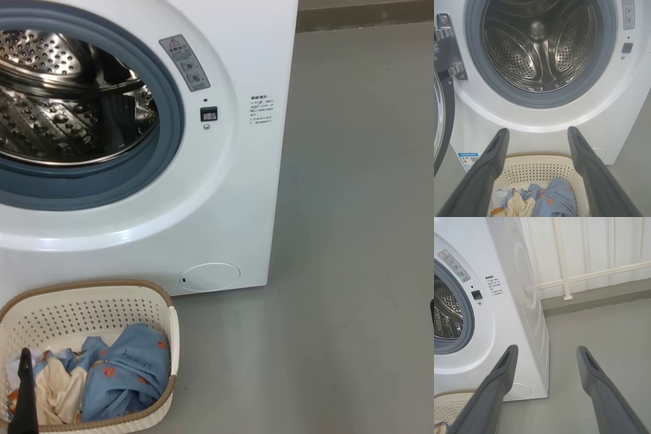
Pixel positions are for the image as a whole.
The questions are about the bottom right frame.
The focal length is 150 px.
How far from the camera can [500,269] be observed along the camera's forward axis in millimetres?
322

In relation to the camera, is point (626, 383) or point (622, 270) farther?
point (622, 270)

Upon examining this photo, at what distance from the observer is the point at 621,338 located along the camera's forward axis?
0.790 meters

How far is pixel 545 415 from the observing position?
1.723 feet

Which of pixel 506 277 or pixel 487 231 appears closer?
pixel 487 231

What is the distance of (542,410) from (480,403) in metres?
0.562

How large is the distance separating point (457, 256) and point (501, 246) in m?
0.101

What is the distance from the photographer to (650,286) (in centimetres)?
108.2

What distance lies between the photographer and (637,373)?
1.906ft

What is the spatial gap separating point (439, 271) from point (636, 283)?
1.318 meters

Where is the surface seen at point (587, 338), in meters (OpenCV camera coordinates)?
(0.257, 0.079, 0.854)

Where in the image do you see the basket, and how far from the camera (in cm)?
(443,407), 56.2 cm

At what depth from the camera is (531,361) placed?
0.457 metres

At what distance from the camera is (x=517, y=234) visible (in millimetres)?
450

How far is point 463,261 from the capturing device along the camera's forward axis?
329 millimetres

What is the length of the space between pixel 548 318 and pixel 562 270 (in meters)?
0.378

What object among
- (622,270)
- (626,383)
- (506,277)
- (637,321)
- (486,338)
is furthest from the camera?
(622,270)

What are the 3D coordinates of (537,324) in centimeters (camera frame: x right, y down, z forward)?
(-1.9, -0.4, 57.3)
